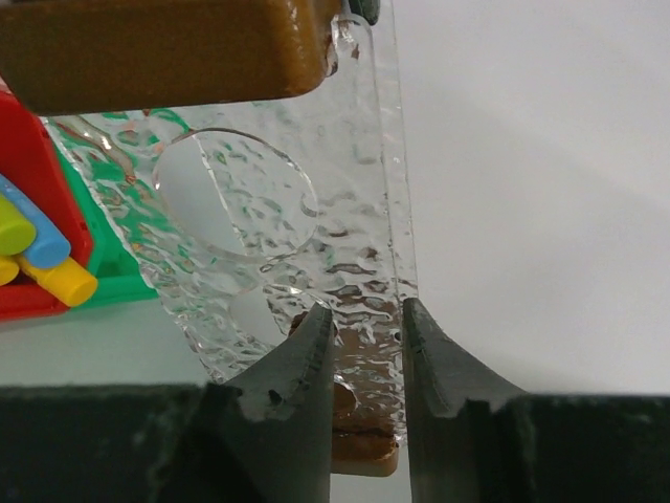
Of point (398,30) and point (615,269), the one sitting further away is point (398,30).
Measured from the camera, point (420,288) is 0.574 metres away.
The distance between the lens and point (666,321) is 0.484 metres.
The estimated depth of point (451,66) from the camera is 0.565 metres.
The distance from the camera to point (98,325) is 0.460 metres.
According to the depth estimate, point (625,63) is 0.497 metres from the camera.
